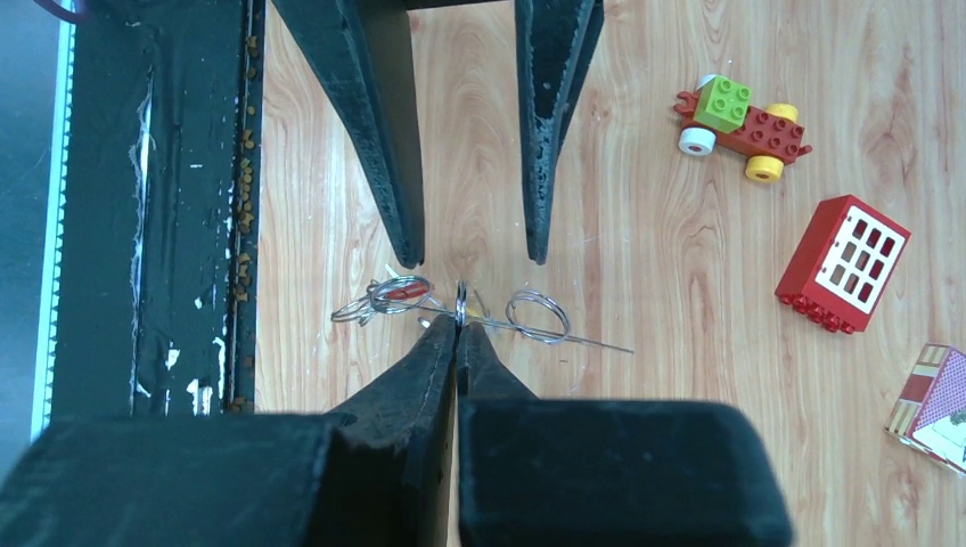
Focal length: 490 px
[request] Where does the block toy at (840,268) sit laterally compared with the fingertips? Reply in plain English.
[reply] Seen from the wrist camera, the block toy at (840,268) is offset from the fingertips by 300 mm right.
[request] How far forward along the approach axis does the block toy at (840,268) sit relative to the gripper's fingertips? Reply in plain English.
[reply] The forward distance from the fingertips along the approach axis to the block toy at (840,268) is 173 mm.
